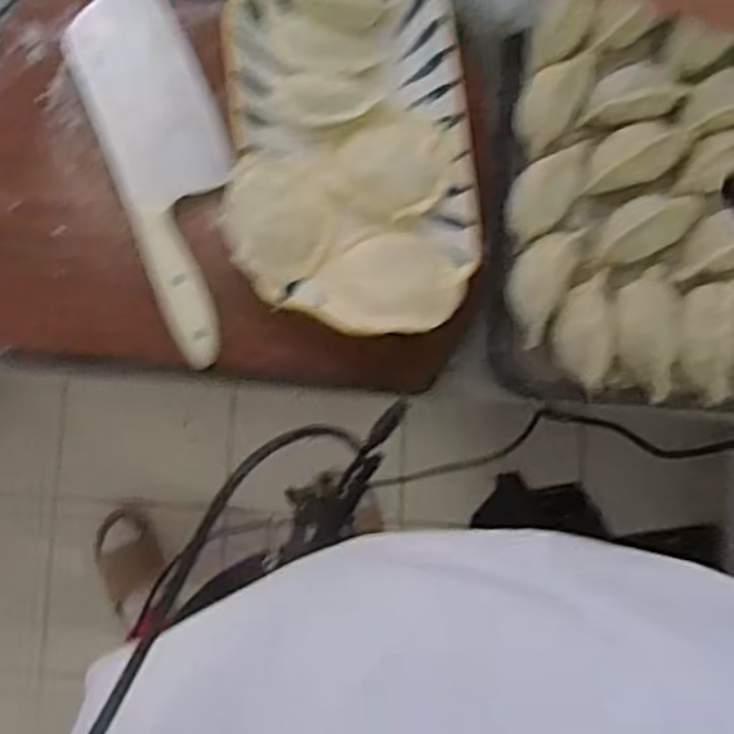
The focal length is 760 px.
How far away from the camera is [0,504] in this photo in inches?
46.89

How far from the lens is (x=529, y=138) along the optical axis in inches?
23.41

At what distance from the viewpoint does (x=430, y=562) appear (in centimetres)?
37.3

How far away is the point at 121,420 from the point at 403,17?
928 mm

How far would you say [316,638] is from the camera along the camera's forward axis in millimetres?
350

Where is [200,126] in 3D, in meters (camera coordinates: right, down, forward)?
(-0.125, -0.179, 0.554)

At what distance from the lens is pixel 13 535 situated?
3.921 feet

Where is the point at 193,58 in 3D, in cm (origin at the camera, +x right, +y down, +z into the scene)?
(-13.2, -23.2, 55.9)

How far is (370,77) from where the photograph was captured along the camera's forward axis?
0.577 metres

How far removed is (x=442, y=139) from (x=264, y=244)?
0.489 ft

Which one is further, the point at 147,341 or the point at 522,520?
the point at 522,520

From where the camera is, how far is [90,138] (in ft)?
1.787

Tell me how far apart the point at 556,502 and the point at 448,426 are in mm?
213

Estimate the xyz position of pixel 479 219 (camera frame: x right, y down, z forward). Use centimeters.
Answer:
(7.2, -10.3, 56.7)

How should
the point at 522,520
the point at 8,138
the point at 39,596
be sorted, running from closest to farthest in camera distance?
the point at 8,138 → the point at 39,596 → the point at 522,520

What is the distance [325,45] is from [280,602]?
399mm

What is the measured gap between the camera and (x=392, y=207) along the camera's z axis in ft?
1.866

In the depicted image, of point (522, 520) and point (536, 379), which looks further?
point (522, 520)

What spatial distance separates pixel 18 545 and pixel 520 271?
0.996 meters

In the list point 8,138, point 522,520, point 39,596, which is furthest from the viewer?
point 522,520

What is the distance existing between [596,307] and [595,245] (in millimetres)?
46

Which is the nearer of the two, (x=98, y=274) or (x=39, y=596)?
(x=98, y=274)

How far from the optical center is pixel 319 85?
22.21 inches
